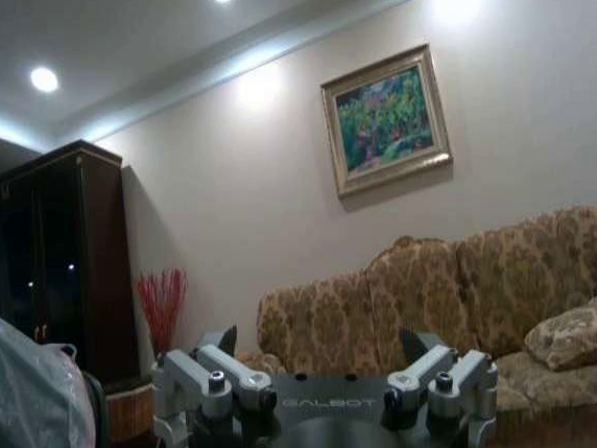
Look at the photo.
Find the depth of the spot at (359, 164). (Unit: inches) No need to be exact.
About 97 in.

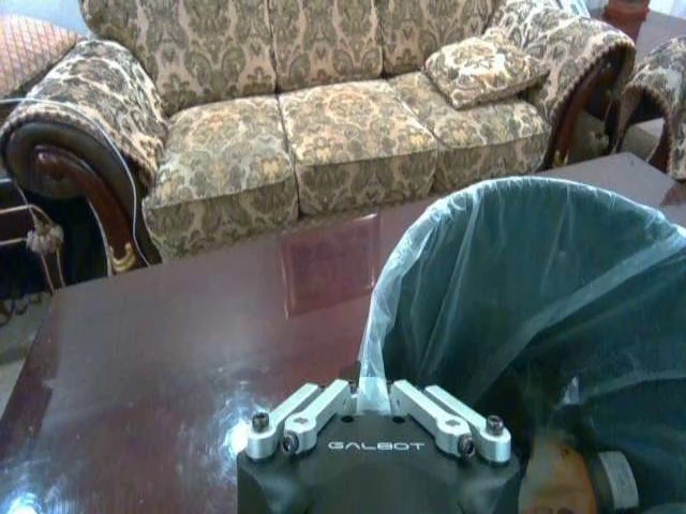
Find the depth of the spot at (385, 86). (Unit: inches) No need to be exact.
About 68 in.

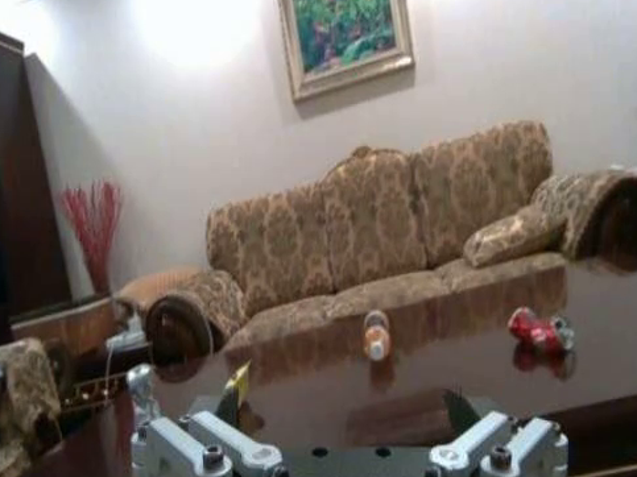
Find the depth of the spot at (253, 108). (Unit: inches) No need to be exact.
About 114 in.

